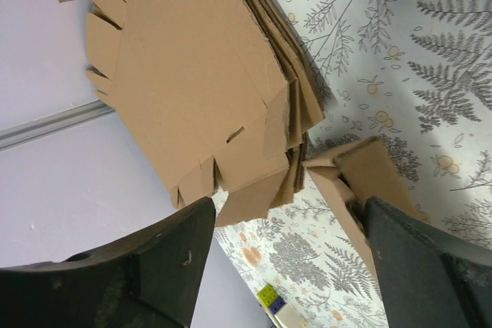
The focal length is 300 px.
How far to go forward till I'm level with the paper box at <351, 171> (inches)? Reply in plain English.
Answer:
1.4 inches along the approach axis.
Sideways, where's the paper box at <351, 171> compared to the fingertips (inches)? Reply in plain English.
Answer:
Best guess: 1.5 inches right.
